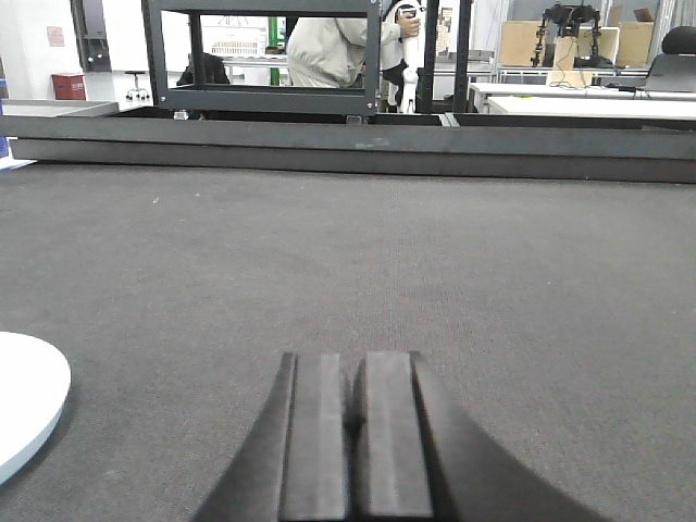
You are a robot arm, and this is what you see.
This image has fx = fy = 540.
Locate the dark mat and estimate the distance from the camera (centimeters). If it isn't there, say "missing".
Answer:
(435, 250), 62 centimeters
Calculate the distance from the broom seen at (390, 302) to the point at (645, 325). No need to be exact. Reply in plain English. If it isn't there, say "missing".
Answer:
missing
